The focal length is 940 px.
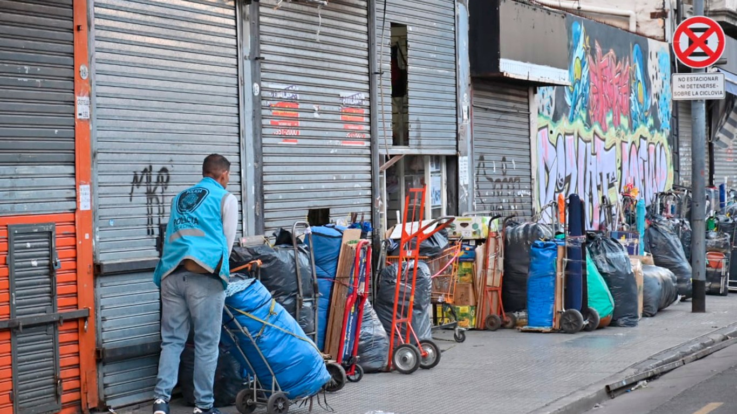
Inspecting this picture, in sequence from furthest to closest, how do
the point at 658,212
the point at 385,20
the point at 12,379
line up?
the point at 658,212 > the point at 385,20 > the point at 12,379

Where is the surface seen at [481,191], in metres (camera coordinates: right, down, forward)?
(1.76, -0.24, 14.59)

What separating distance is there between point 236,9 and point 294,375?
4035 millimetres

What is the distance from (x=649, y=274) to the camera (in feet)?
43.9

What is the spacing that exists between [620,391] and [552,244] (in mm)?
3209

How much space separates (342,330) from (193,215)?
7.74 ft

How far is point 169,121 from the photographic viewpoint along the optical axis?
855 centimetres

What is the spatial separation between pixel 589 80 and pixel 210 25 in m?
11.0

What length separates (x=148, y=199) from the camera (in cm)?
831

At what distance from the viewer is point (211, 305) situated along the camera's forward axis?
22.8 feet

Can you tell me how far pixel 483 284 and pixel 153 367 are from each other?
200 inches

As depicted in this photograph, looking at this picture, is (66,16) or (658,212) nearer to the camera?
(66,16)

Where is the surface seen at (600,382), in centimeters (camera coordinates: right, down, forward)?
(217, 164, 875)

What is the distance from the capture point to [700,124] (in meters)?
13.6

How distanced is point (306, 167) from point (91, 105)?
324cm

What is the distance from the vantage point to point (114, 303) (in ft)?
26.0

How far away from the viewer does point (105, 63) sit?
7.90 m

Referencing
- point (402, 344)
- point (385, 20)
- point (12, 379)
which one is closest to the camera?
point (12, 379)

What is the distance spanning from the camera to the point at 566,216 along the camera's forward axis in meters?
12.9

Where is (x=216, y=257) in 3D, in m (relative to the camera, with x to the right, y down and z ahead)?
(-1.12, 0.37, 6.94)

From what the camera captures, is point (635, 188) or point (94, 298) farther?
point (635, 188)

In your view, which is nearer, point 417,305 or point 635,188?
point 417,305

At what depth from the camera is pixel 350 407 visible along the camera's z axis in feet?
25.6
